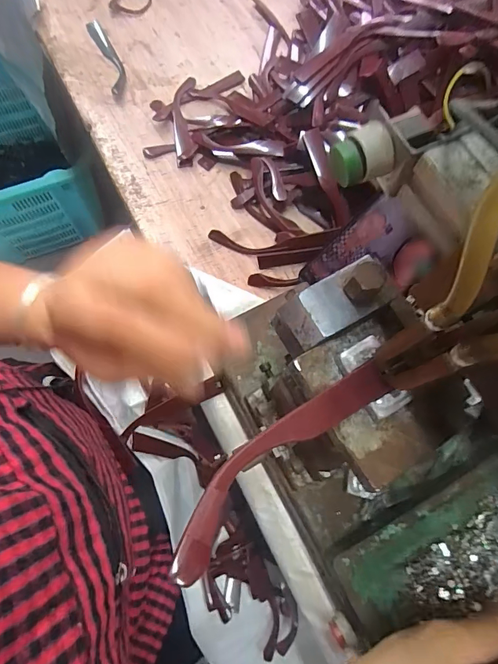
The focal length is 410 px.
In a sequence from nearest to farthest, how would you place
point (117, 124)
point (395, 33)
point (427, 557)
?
point (427, 557) < point (395, 33) < point (117, 124)

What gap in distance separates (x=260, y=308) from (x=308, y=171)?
0.632ft

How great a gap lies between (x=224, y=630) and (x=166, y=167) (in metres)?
0.608

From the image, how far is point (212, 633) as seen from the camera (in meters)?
0.539

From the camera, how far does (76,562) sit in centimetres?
23.0

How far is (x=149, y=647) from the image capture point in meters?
0.462

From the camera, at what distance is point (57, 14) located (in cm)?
62.0

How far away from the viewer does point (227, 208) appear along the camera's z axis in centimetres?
50.7

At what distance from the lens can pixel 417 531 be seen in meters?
0.335

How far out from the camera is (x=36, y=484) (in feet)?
0.781

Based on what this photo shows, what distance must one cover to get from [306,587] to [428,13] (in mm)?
615

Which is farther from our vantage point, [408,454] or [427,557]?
[427,557]

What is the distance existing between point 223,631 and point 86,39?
2.861 feet

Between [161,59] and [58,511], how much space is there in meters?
0.638

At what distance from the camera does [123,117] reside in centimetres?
55.2

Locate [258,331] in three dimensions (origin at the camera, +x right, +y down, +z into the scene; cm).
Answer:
(0.9, -0.2, 40.3)

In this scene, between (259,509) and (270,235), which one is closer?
(259,509)

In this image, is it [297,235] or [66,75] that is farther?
[66,75]

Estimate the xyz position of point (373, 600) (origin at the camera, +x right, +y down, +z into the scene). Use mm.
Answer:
(92, 199, 322)

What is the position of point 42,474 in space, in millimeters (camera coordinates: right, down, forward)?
(-126, 87, 249)

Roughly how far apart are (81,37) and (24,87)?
72.1cm

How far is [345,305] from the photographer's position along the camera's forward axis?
0.247 metres

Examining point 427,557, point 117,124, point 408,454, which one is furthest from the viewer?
point 117,124
